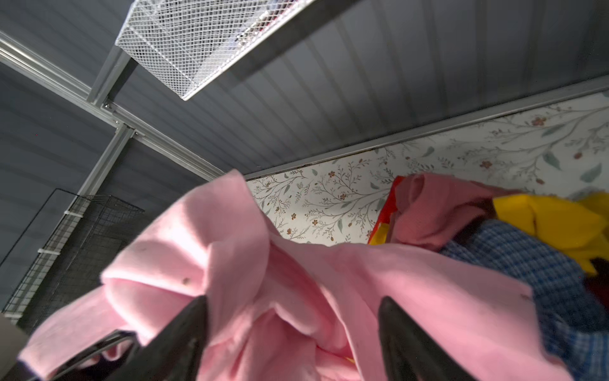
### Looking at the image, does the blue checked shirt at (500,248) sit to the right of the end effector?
yes

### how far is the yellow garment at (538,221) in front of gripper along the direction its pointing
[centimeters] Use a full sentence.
Along where the gripper points, the separation between its tips and the yellow garment at (538,221) is 7.8 centimeters.

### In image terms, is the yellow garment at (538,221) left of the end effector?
no

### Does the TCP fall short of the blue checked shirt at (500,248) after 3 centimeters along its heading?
yes

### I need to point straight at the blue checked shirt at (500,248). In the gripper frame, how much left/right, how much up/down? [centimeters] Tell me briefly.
You'd move 15.7 centimeters right and 2.4 centimeters down.

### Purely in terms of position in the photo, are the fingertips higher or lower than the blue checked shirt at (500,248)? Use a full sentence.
In the photo, the fingertips appear lower than the blue checked shirt at (500,248).

